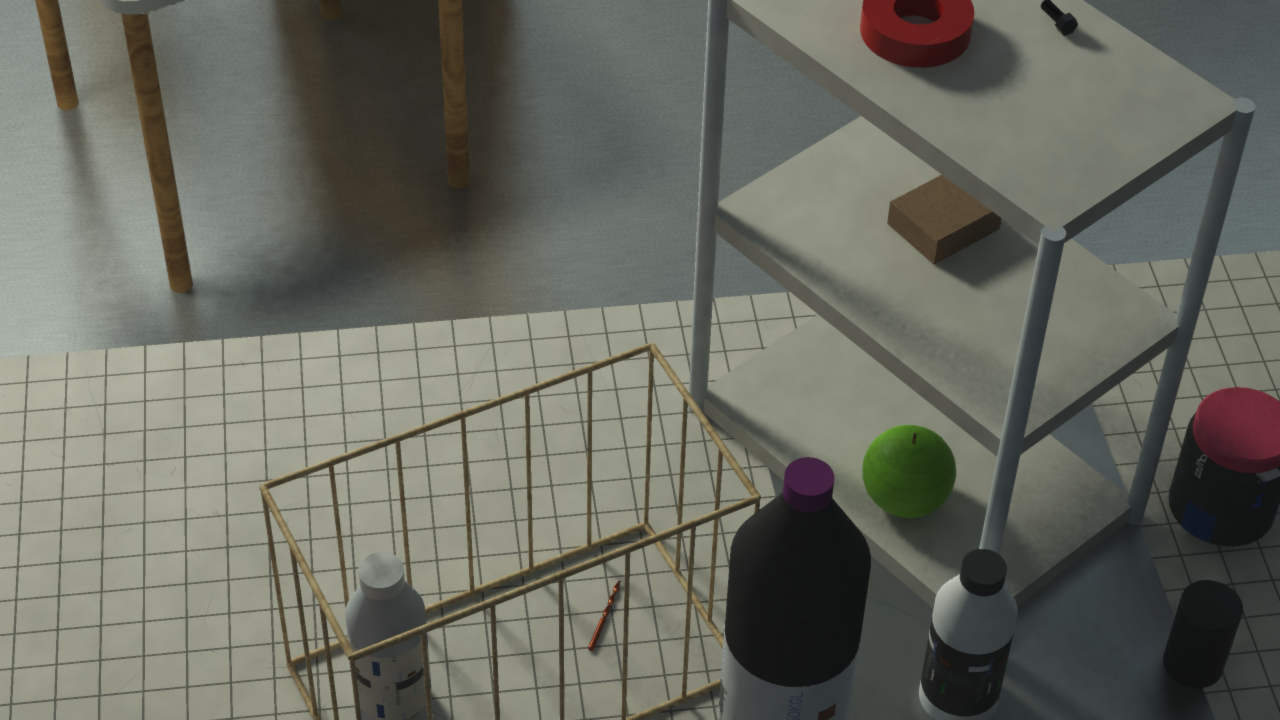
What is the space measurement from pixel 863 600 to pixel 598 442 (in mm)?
412

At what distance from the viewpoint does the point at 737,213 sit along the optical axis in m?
1.738

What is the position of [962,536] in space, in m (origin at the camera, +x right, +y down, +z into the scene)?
(0.239, 0.131, 1.795)

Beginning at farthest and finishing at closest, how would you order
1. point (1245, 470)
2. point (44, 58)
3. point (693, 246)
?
point (44, 58) → point (693, 246) → point (1245, 470)

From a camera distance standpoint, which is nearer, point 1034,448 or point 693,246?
point 1034,448

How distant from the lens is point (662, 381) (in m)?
1.919

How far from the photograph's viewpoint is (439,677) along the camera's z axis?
172.3 cm

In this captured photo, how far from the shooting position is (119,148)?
311.7 cm

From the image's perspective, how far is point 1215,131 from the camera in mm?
1522

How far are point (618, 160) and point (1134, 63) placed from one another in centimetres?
160.5

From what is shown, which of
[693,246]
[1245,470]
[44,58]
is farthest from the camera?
[44,58]

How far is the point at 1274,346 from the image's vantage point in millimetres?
1957

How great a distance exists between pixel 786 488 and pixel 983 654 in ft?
0.870

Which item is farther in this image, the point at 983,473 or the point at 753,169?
the point at 753,169

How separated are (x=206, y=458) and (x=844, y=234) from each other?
1.714ft

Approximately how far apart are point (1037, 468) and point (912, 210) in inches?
10.00

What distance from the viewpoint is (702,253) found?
1765 millimetres

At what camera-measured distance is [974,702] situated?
5.505ft

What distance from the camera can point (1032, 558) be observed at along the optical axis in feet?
5.846

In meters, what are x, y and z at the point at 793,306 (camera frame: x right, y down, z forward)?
(0.125, -0.044, 1.977)

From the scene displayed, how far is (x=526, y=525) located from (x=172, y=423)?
294 millimetres

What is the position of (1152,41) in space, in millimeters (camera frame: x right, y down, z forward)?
(698, -434, 3300)
